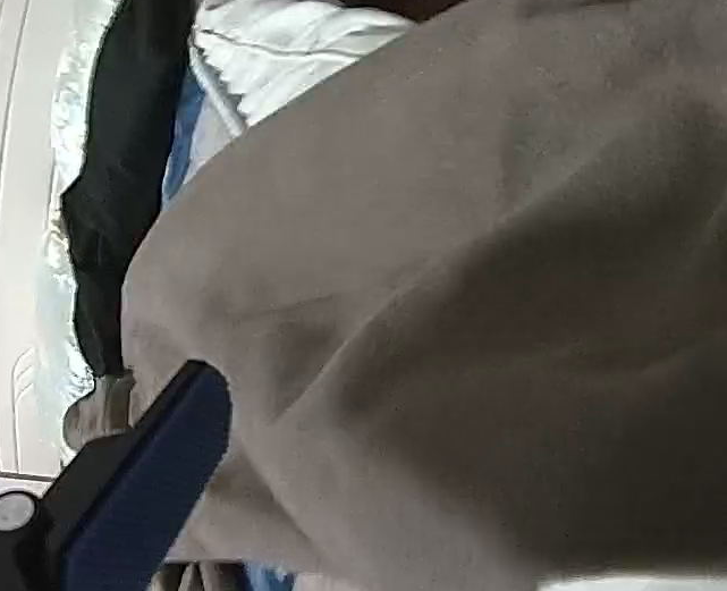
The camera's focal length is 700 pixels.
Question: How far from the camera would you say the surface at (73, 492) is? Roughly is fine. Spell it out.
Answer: Three inches

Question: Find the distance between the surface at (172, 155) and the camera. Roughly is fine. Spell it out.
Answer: Twenty-four inches

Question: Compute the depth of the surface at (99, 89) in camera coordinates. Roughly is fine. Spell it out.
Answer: Twenty-seven inches

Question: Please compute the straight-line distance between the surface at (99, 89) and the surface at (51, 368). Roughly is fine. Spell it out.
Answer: Fifty-six inches

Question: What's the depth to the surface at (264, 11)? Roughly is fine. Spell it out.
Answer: Sixteen inches

